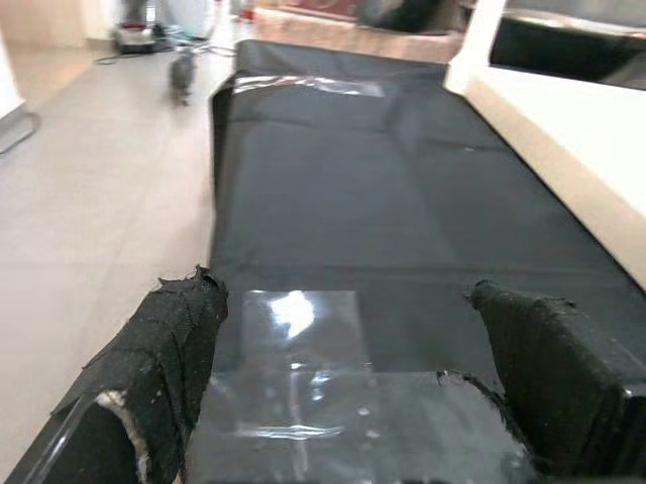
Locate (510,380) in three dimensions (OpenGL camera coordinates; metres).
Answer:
(0.039, -0.030, -0.088)

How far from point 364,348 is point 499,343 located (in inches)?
5.58

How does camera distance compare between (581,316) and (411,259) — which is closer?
(581,316)

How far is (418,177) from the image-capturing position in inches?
15.62

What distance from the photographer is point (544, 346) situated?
7.6 centimetres

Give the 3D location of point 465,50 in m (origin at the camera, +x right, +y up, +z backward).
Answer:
(0.194, 0.269, -0.574)

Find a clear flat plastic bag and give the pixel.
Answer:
(323, 394)

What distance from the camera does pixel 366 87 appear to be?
1.919 feet

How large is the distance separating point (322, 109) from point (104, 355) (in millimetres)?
469

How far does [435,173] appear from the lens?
40.9 centimetres

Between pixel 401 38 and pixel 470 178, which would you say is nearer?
pixel 470 178

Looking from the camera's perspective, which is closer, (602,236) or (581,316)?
(581,316)

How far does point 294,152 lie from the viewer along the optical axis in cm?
40.2

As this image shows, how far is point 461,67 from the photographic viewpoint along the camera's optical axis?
23.02 inches

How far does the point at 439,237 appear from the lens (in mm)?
326

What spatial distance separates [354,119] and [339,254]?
0.248m

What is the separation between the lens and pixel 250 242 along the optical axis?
289 millimetres
